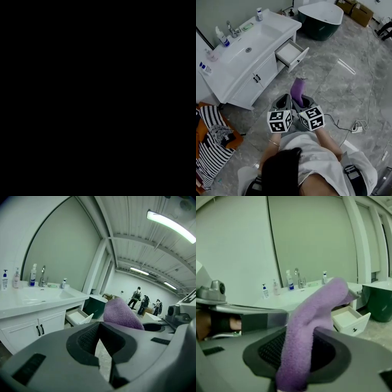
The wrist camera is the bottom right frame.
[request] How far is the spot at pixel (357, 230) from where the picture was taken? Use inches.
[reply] Estimated at 36.2 in.
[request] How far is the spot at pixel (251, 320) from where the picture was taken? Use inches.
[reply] Estimated at 3.1 in.
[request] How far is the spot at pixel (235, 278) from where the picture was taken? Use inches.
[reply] Estimated at 34.7 in.
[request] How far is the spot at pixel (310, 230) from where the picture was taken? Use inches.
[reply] Estimated at 37.9 in.
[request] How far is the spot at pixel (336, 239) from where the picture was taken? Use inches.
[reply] Estimated at 41.1 in.
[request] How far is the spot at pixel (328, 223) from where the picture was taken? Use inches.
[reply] Estimated at 37.1 in.
